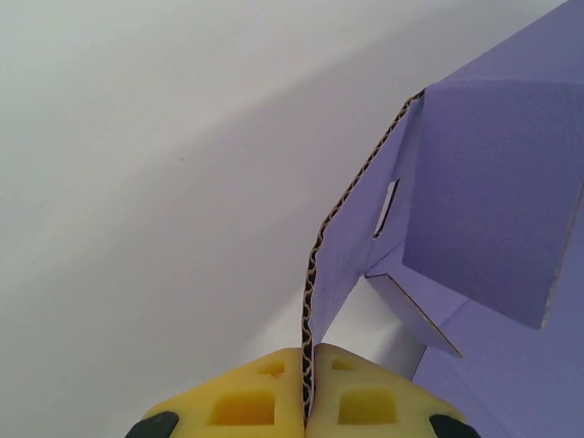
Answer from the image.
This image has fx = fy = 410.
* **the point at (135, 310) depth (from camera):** 199 mm
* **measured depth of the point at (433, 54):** 261 mm
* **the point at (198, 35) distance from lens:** 265 mm
